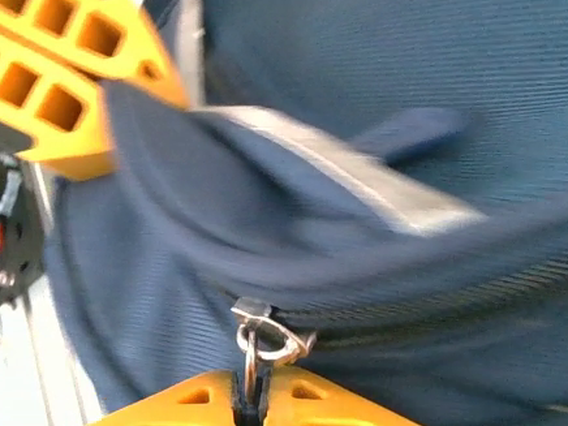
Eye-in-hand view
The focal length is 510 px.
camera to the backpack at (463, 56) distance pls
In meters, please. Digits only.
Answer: 0.132
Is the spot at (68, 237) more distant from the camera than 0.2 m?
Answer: No.
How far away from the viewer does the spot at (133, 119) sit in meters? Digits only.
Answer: 0.116
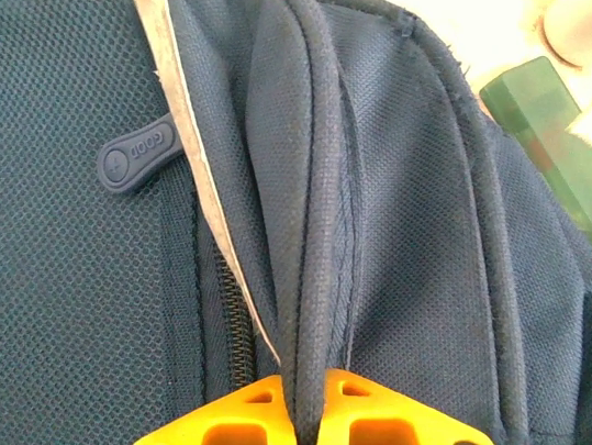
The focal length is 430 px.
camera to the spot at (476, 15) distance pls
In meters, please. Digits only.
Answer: 0.412
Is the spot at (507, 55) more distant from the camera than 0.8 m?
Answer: No.
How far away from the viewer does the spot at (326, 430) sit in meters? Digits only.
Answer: 0.066
